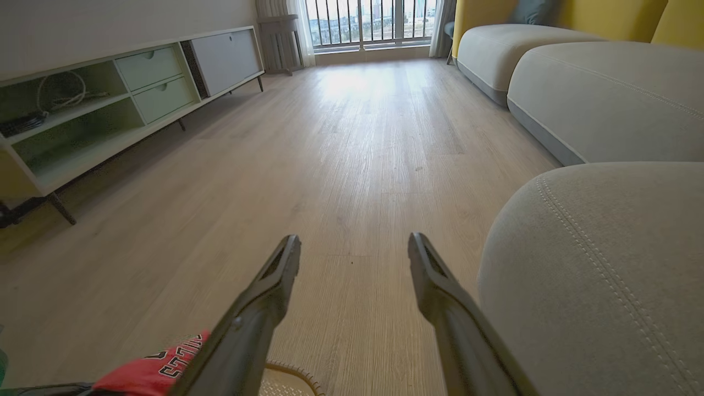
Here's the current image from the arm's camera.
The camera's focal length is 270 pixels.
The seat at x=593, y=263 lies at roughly 24 cm from the camera.
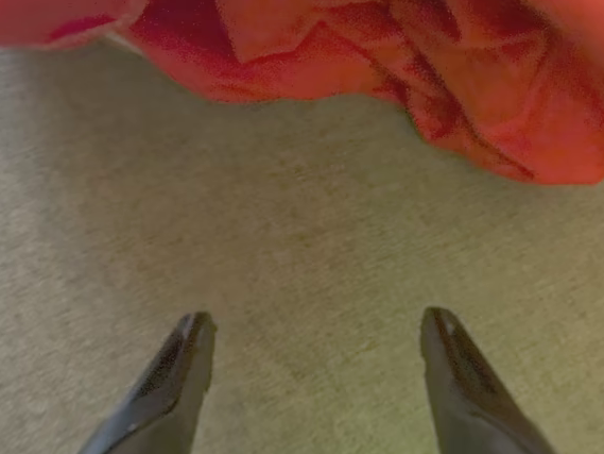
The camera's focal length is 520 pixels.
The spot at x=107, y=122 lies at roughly 16 cm from the camera.
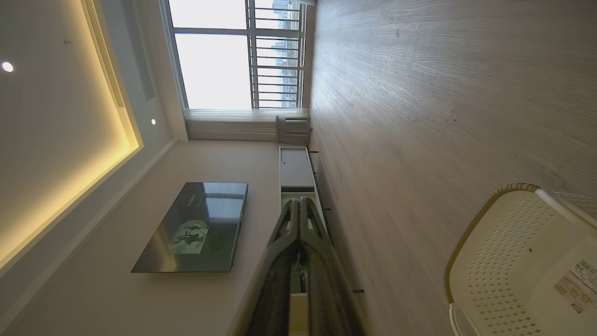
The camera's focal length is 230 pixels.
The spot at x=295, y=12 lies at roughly 334 cm from the camera.
